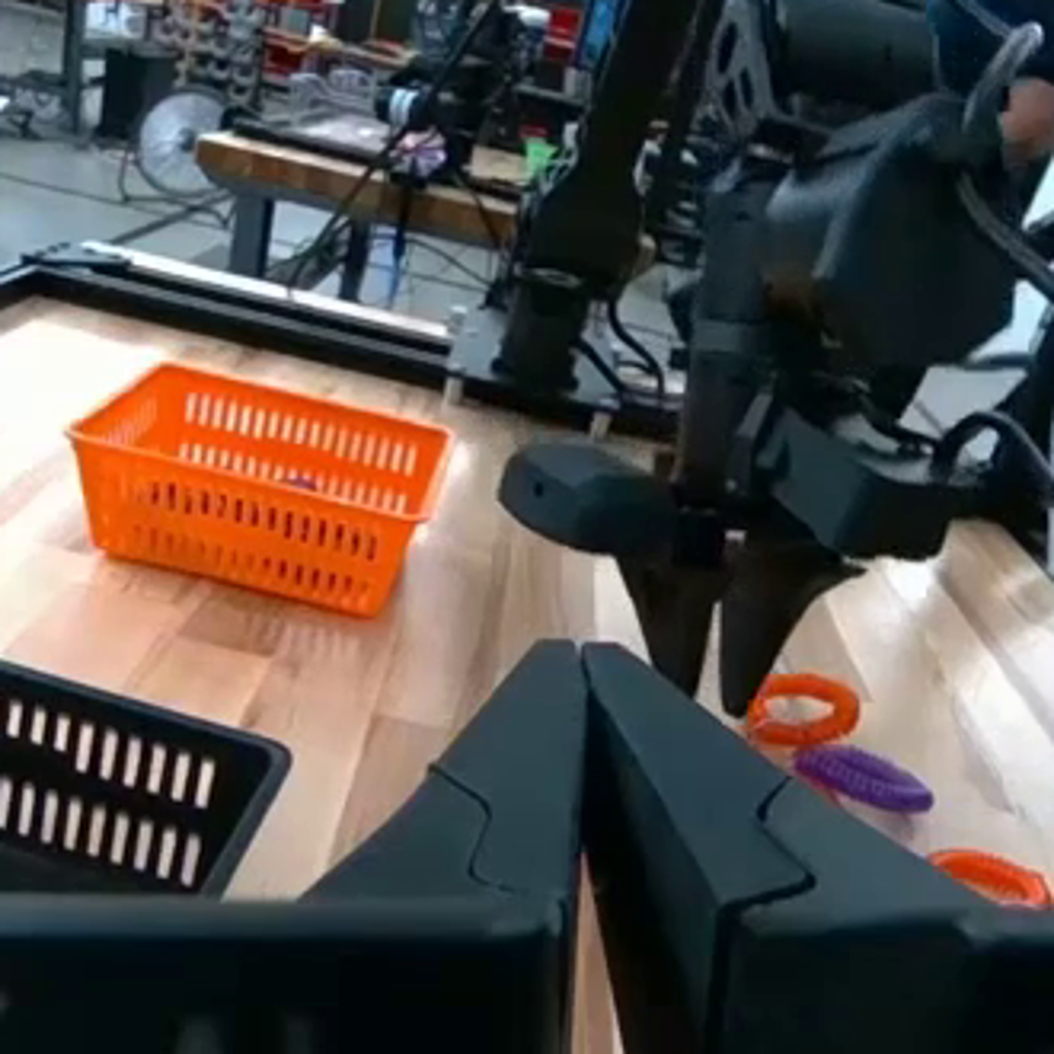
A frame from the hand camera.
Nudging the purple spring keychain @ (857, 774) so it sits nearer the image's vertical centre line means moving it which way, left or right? left
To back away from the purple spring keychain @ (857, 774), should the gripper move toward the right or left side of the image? left
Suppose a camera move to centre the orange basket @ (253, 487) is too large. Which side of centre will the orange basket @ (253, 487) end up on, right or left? right
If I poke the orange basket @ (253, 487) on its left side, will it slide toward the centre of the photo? yes
